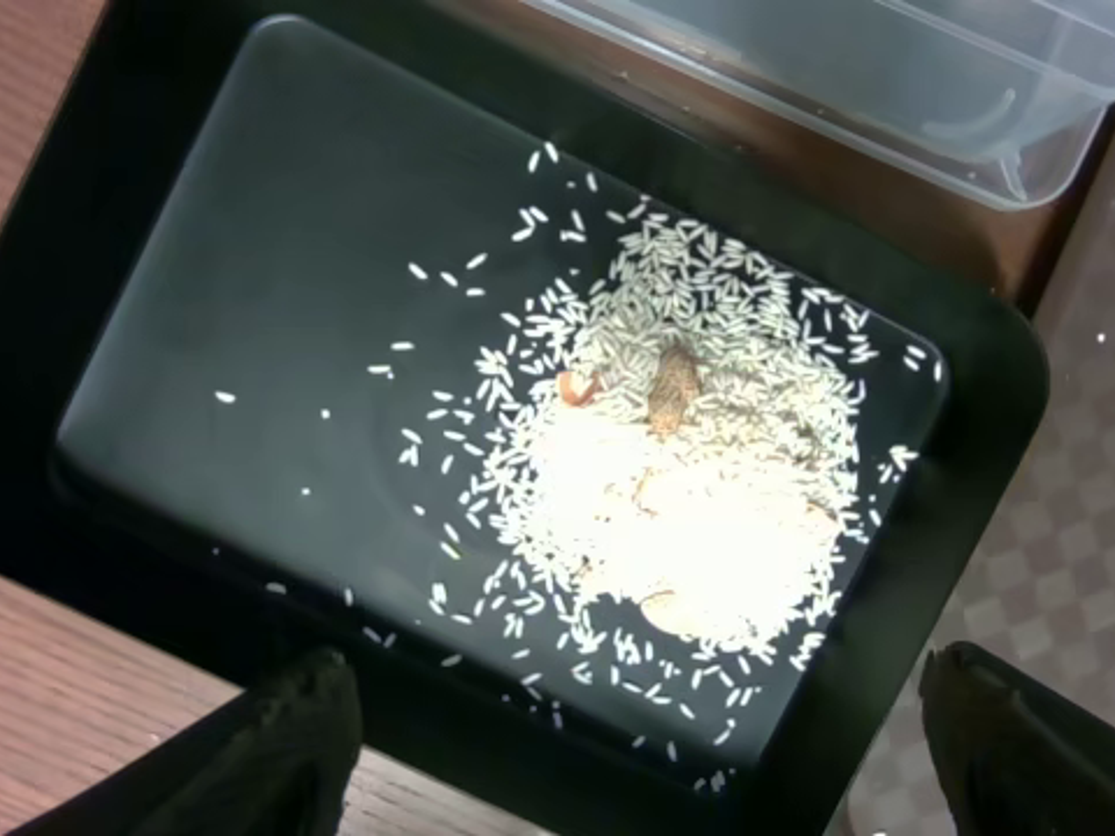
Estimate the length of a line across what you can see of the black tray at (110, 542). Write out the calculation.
Physical size: about 26.9 cm
Opposite edges: (20, 197), (926, 634)
Size in pixels = sqrt((926 - 20)^2 + (634 - 197)^2) = 1006 px
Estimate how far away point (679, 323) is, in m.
0.238
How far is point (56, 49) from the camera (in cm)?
23.3
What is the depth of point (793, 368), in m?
0.239
